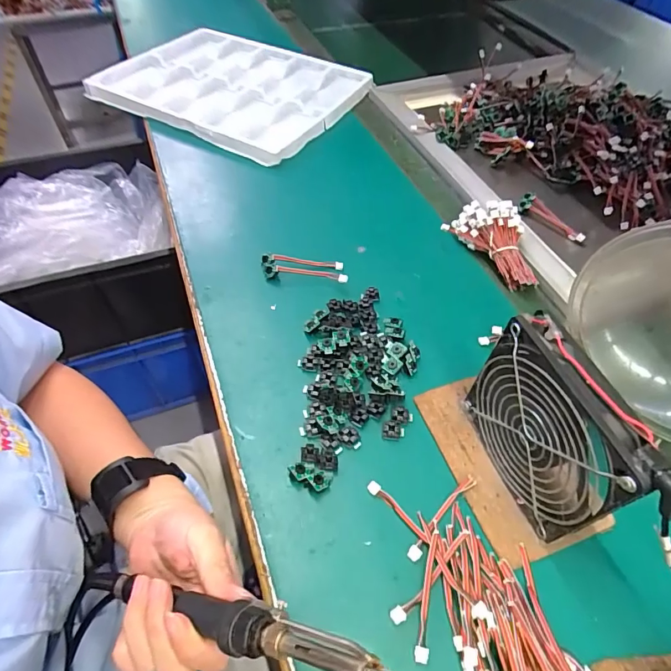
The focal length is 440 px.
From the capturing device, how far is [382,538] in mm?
311

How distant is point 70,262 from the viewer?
849 millimetres

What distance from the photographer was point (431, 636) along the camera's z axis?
27.7cm

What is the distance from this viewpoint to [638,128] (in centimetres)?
56.4

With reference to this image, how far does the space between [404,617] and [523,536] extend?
104 mm

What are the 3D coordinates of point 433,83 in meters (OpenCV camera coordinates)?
(0.165, -0.427, 0.746)

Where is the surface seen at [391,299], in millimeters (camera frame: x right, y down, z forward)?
(59, -37, 459)

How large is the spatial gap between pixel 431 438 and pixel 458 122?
0.521 m

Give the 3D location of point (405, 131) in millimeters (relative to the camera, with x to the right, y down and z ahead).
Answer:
(100, -291, 630)

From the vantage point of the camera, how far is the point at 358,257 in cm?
49.4

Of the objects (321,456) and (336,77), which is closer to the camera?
(321,456)

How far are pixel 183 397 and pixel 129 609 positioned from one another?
987mm

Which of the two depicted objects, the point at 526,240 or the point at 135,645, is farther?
the point at 526,240

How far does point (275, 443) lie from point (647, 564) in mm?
283

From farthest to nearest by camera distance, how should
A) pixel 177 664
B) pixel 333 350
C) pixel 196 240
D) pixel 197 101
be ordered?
pixel 197 101, pixel 196 240, pixel 333 350, pixel 177 664

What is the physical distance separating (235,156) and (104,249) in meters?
0.446

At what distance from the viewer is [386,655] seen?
270 millimetres

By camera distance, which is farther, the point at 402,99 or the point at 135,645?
the point at 402,99

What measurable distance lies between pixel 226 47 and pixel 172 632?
88.0 centimetres

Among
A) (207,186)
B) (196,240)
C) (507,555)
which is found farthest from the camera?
(207,186)

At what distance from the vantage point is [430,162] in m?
0.597

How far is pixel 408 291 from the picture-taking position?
471 mm

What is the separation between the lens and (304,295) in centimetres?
44.6
